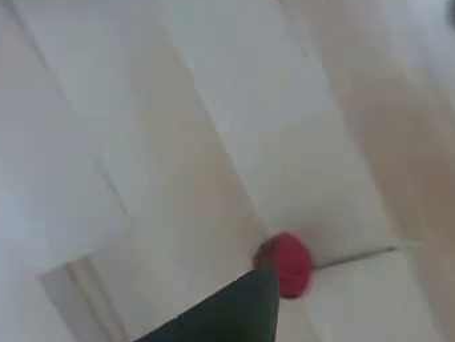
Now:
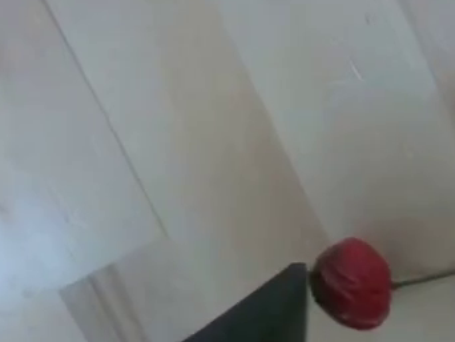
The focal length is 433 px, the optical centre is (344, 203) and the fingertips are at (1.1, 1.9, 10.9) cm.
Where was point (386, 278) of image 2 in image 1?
[309, 262]
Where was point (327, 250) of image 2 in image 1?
[266, 242]
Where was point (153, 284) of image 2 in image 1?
[124, 272]
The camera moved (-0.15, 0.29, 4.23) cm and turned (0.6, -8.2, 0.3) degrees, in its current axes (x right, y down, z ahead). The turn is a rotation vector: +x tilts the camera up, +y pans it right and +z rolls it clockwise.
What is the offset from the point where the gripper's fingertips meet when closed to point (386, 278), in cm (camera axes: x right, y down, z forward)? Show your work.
Match in image 1: (309, 262)
Lens distortion: small
Without the rotation = (309, 262) rotated by (-0.6, 8.2, -0.3) degrees = (371, 267)
Shift in x = 371 − 386 = -15 px
Pixels from centre = 371 − 344 = 27 px
Depth = (focal length × move right − pixels from centre × move ahead) ÷ shift = (433 × (-0.15) − 27 × 4.23) ÷ (-15) = (-64.95 − 114.21) ÷ (-15) = -179.16 ÷ (-15) = 11.9 cm
Right of the camera = (x − centre x) × depth ÷ focal length = (386 − 344) × 11.9 ÷ 433 = 1.2 cm
Down from the camera = (y − centre y) × depth ÷ focal length = (278 − 203) × 11.9 ÷ 433 = 2.1 cm
From the fingertips = (right, down, depth) − fingertips = (1.2, 2.1, 11.9) − (1.1, 1.9, 10.9) = (0.1, 0.2, 1.0) cm
Is that point where the fingertips would close? maybe
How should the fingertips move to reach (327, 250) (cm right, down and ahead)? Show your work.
Match in image 1: (266, 242)
Lens distortion: small
Without the rotation = (266, 242) rotated by (-0.6, 8.2, -0.3) degrees = (329, 246)
Shift in y = 246 − 250 = -4 px, too small to triangulate
Depth by eye ≈ 11.5 cm
Right of the camera = (x − centre x) × depth ÷ focal length = (327 − 344) × 11.5 ÷ 433 = -0.5 cm
Down from the camera = (y − centre y) × depth ÷ focal length = (250 − 203) × 11.5 ÷ 433 = 1.2 cm
From the fingertips = (right, down, depth) − fingertips = (-0.5, 1.2, 11.5) − (1.1, 1.9, 10.9) = (-1.6, -0.7, 0.6) cm
Is that point where the fingertips would close? maybe
